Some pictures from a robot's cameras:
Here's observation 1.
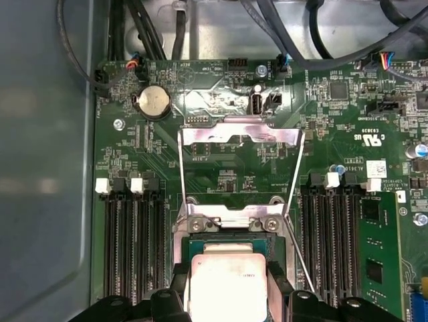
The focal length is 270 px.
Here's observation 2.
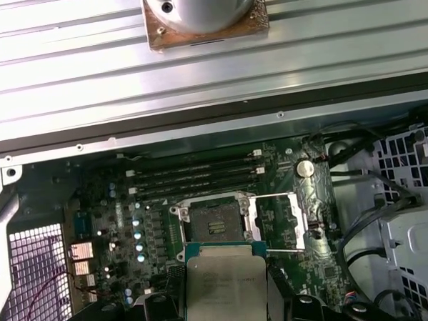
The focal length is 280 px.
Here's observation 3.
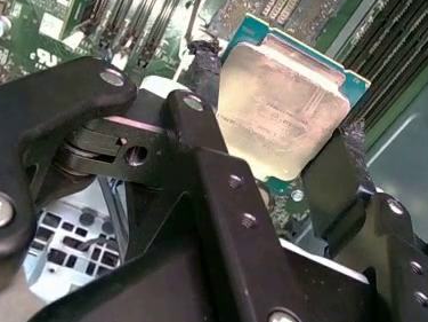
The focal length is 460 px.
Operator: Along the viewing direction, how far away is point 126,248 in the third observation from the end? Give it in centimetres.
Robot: 16.4
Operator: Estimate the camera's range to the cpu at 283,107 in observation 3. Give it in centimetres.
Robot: 14.2
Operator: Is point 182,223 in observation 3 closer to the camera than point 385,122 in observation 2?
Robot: Yes.
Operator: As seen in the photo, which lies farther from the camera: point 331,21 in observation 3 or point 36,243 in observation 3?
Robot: point 36,243 in observation 3
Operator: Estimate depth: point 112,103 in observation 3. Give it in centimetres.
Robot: 9.9
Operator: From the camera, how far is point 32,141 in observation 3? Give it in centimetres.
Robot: 7.9
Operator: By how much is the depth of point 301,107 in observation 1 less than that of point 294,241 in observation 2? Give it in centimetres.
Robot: 15.3
